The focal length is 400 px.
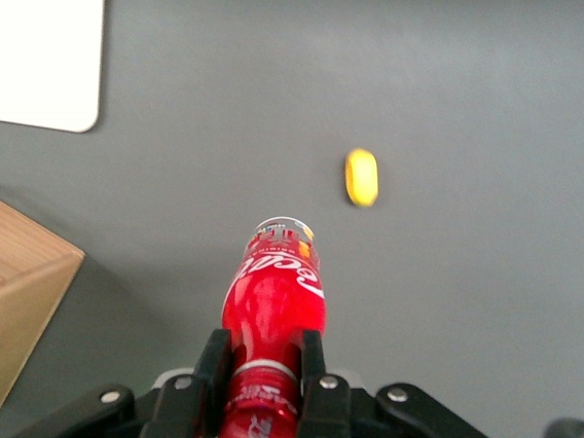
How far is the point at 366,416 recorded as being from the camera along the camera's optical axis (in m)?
0.102

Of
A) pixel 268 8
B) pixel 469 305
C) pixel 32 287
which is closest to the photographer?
pixel 32 287

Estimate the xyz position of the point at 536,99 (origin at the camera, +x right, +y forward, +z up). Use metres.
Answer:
(0.375, 0.607, 0.184)

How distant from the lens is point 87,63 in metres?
0.605

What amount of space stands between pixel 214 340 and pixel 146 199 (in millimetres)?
555

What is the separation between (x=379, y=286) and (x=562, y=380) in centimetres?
37.2

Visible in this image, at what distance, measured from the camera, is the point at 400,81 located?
1.986ft

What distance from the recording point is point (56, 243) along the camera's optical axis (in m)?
0.638

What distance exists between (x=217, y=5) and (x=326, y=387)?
61.6cm

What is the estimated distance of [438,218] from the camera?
645 millimetres

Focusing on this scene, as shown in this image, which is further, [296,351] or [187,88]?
[187,88]

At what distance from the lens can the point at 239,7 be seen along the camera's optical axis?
0.587 m

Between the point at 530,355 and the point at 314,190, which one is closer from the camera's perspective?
the point at 314,190

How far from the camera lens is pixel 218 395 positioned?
130mm

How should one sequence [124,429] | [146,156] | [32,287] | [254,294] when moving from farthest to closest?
[146,156]
[32,287]
[254,294]
[124,429]

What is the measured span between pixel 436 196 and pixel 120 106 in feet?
1.716

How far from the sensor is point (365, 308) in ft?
2.224

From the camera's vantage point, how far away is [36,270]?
54.7 cm

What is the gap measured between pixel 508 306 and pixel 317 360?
2.180ft

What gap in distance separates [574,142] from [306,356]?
67.7cm

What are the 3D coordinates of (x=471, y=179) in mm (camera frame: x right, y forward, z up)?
(285, 633, 63)

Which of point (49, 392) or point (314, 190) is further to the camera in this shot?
point (49, 392)

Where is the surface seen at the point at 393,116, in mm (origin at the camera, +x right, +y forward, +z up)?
(157, 615, 159)
